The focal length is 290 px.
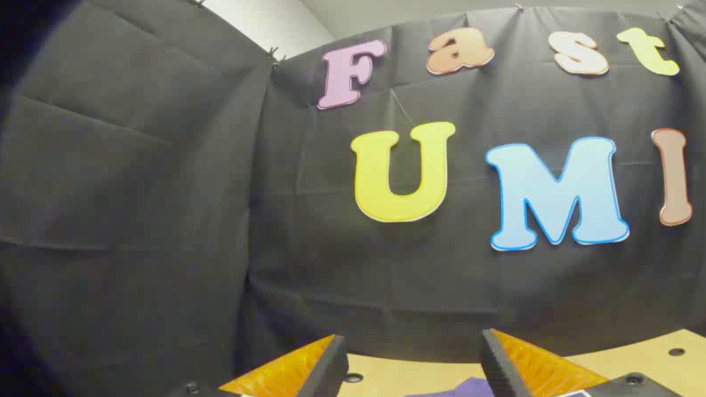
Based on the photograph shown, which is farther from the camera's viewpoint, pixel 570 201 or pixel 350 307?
pixel 350 307

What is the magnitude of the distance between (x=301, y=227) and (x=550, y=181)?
869 millimetres

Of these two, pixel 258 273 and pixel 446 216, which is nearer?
pixel 446 216

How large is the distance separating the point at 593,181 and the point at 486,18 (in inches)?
35.59

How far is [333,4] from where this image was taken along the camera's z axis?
2607mm

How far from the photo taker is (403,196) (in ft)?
2.910

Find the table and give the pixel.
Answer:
(642, 365)

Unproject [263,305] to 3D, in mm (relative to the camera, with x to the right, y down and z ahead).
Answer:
(-401, 503, 1091)

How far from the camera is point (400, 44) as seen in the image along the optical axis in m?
1.089

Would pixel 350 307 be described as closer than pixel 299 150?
Yes

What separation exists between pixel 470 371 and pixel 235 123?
4.857 feet

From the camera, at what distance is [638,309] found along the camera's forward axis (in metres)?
0.416

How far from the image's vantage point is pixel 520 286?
0.618m

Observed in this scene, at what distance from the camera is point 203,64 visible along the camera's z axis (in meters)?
1.104

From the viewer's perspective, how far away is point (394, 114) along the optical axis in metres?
0.991

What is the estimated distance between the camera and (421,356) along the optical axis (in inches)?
28.17

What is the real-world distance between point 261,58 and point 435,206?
1459mm

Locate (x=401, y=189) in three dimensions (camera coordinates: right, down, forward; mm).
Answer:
(156, -33, 901)
